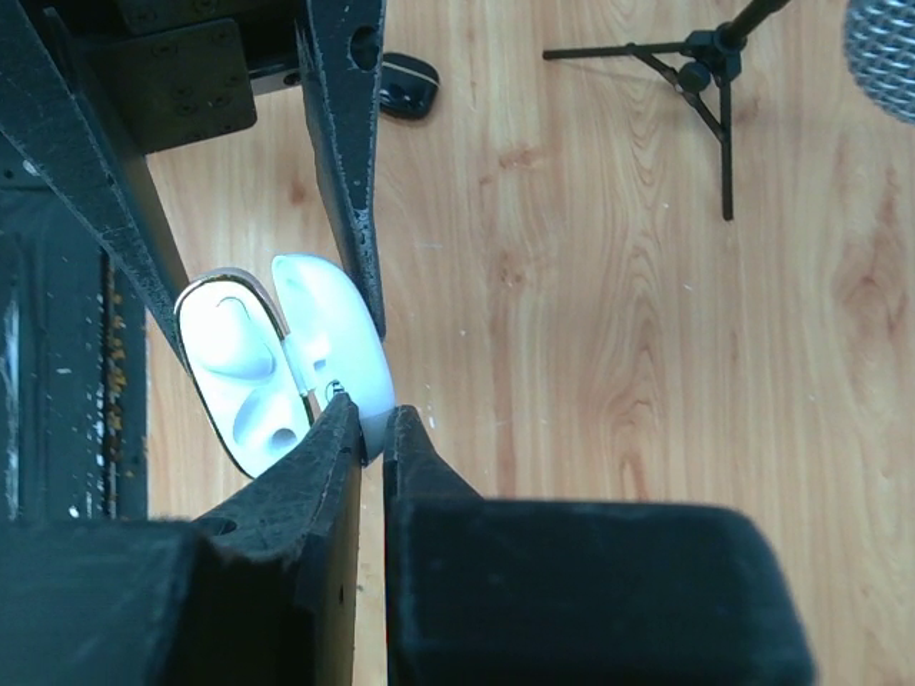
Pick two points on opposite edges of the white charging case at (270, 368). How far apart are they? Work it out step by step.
True span: about 4.3 cm
Edges: (196, 386), (381, 343)
Span in pixels = sqrt((381 - 196)^2 + (386 - 343)^2) = 190 px
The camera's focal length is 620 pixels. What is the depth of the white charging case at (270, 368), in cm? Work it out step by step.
Depth = focal length * true span / span in pixels = 620 * 4.3 / 190 = 14.0 cm
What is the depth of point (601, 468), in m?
0.458
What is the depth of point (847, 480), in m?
0.460
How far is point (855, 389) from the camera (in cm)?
46.3
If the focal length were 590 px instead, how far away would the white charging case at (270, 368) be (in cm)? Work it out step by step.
Depth = focal length * true span / span in pixels = 590 * 4.3 / 190 = 13.4 cm
